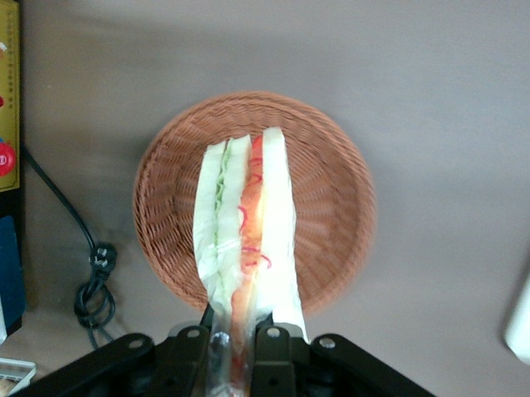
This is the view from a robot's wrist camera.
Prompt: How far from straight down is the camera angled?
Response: 14 deg

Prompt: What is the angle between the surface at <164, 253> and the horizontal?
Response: 54 deg

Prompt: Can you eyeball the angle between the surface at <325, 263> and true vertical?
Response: 40 deg

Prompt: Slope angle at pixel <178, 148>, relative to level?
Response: 53 deg

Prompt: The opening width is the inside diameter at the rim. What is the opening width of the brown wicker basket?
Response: 0.271 meters

